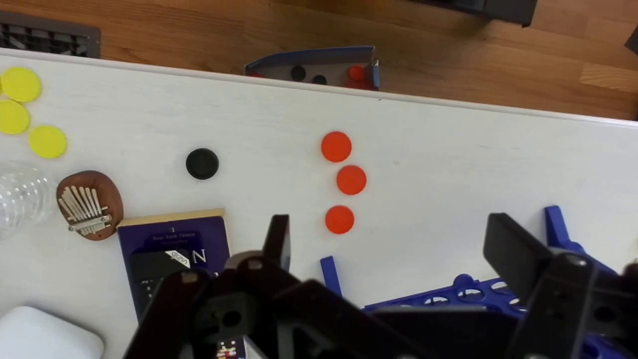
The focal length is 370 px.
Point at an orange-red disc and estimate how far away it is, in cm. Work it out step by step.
Location: (351, 176)
Edge pixels: (336, 179), (366, 179)
Apparent span = 366 - 336 = 30 px
True span: about 3.2 cm
Distance = focal length * true span / apparent span = 370 * 3.2 / 30 = 39.5 cm
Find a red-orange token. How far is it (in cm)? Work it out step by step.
Location: (340, 216)
Edge pixels: (325, 219), (354, 219)
Apparent span = 354 - 325 = 29 px
True span: about 3.2 cm
Distance = focal length * true span / apparent span = 370 * 3.2 / 29 = 40.8 cm
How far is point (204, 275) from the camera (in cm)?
10.8
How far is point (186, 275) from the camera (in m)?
0.105
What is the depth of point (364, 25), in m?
0.952
